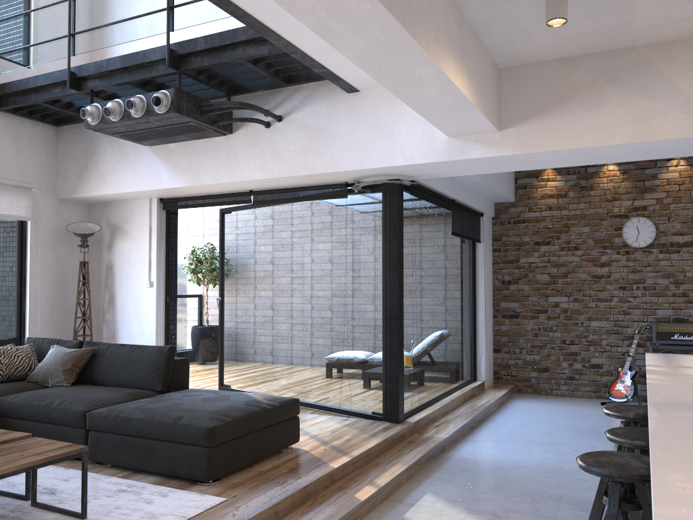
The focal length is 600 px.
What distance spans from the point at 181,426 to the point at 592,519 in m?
2.22

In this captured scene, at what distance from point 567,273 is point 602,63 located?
12.7 ft

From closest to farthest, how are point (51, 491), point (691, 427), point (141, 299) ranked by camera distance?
point (691, 427) < point (51, 491) < point (141, 299)

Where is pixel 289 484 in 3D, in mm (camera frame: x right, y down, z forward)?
(-325, 1236, 3449)

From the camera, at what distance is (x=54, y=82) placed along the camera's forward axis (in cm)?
518

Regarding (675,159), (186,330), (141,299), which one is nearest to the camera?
(141,299)

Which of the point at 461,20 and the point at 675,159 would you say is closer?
the point at 461,20

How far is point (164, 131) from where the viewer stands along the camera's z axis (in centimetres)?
510

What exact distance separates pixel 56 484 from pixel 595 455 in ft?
9.48

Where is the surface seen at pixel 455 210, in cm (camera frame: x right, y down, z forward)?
(115, -63, 637)

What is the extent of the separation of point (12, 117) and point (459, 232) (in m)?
4.62

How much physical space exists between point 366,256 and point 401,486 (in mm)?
2048

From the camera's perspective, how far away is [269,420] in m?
3.91

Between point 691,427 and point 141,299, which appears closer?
point 691,427

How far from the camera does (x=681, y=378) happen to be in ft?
9.11

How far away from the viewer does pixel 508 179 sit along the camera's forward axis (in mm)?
7330

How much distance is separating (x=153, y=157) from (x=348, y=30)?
3.56 metres

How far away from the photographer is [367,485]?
12.3 feet

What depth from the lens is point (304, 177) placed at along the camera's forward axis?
4985 mm

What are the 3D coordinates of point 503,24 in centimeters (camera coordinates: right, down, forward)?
(92, -143, 350)

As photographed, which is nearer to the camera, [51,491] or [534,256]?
[51,491]

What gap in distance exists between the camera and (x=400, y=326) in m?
5.07

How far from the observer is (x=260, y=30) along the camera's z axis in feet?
11.7
